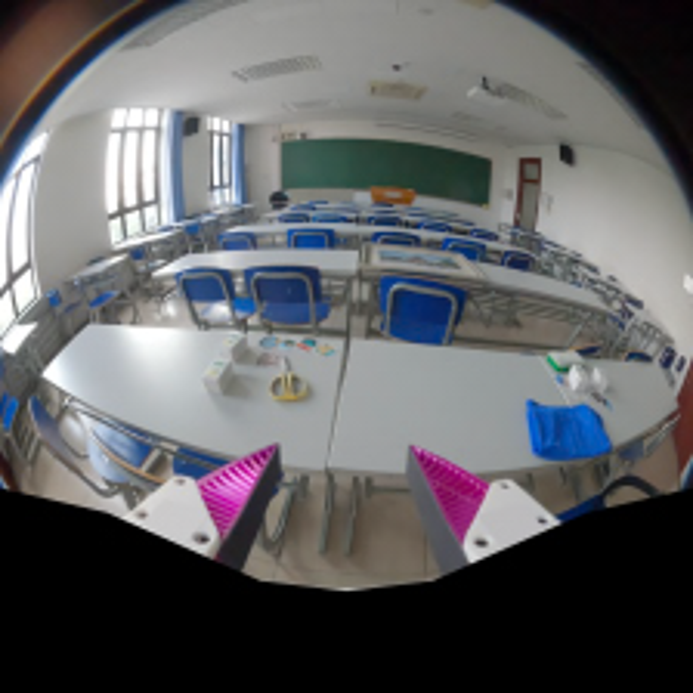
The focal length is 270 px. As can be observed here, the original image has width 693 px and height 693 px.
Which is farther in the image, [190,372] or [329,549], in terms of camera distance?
[329,549]

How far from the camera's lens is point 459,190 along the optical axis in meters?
5.807

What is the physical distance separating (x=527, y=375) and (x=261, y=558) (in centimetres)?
118.7

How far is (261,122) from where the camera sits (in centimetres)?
484.3

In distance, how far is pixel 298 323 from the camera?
58.07 inches

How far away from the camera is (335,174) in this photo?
5.921 metres

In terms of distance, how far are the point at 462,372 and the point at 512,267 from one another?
1880mm

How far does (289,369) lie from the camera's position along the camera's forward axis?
63.6 centimetres

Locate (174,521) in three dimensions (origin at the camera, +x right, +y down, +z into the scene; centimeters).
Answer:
(-5.8, 5.9, 6.1)

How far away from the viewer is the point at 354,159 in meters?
5.648

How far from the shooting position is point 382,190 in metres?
5.125

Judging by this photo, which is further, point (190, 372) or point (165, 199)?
point (165, 199)

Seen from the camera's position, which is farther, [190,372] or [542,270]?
[542,270]

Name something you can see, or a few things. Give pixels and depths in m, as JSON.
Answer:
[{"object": "towel", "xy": [564, 431], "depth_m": 0.433}, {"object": "dark green chalkboard", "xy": [385, 168], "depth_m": 5.722}]

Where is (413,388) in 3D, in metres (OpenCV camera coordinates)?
(0.148, 0.096, 0.592)

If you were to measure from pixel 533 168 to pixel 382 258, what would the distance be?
20.510ft

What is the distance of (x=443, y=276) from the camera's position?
1.241m

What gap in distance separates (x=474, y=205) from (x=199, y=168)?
6740 millimetres
